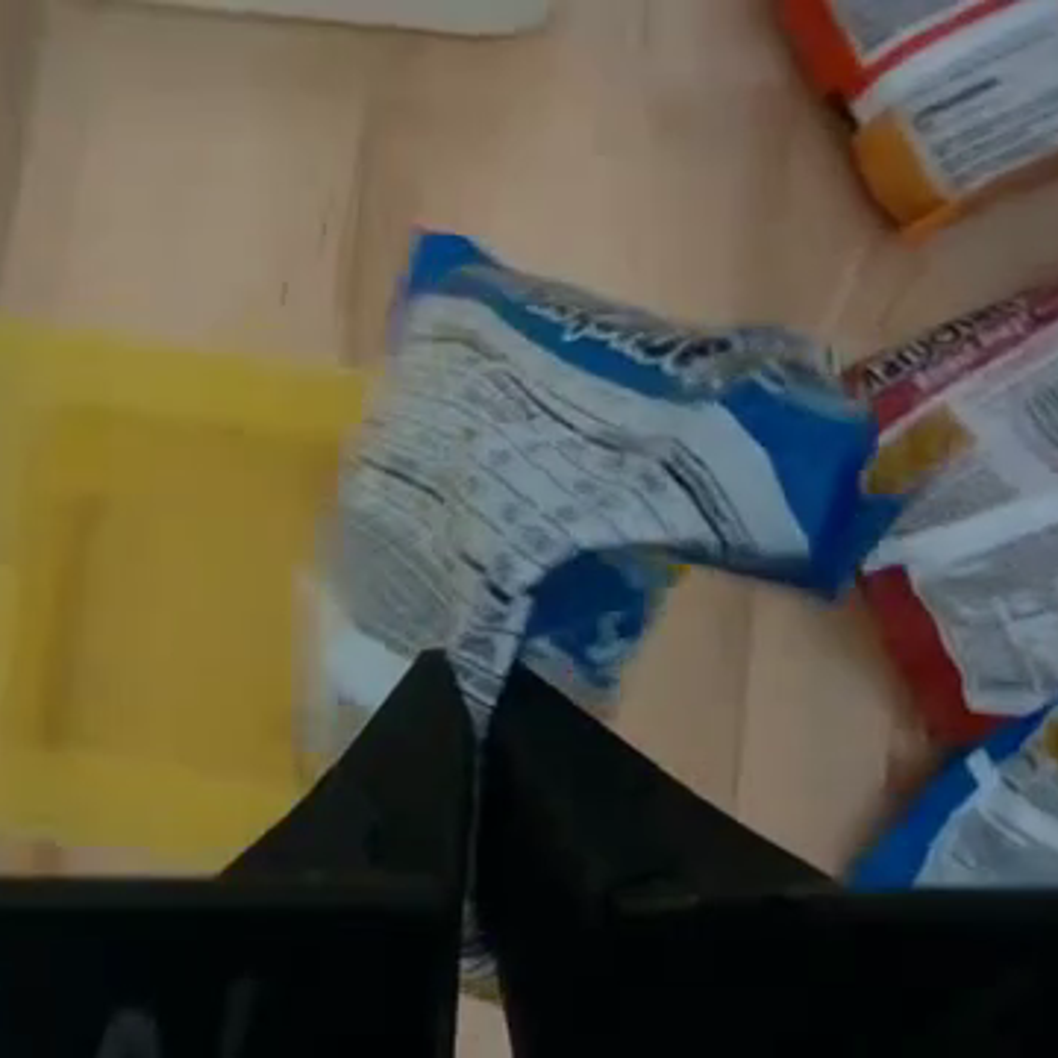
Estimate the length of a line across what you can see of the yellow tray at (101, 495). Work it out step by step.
Physical span: about 15.6 cm
Edges: (49, 835), (127, 345)
Span in pixels = sqrt((127 - 49)^2 + (835 - 345)^2) = 496 px
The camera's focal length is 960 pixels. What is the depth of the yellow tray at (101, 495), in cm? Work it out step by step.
Depth = focal length * physical span / span in pixels = 960 * 15.6 / 496 = 30.2 cm
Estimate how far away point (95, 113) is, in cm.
31.0
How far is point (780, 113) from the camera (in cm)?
31.2
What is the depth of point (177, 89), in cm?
31.0
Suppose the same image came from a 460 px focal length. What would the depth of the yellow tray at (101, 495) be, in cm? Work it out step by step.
Depth = focal length * physical span / span in pixels = 460 * 15.6 / 496 = 14.5 cm
